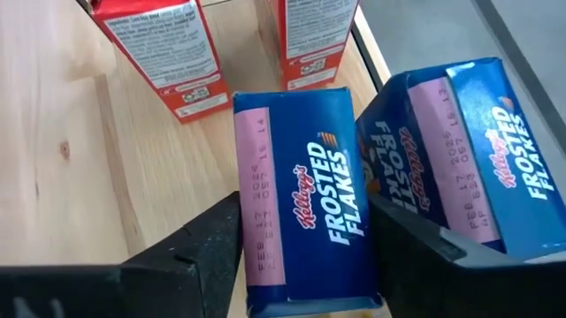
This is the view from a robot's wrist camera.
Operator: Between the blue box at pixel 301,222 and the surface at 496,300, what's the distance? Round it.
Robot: Roughly 0.05 m
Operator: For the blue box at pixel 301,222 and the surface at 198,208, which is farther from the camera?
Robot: The surface at 198,208
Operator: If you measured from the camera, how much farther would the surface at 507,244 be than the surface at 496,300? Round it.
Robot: Roughly 0.04 m
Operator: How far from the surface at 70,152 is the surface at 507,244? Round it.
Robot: Roughly 0.31 m
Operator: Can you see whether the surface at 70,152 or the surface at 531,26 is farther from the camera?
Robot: The surface at 531,26
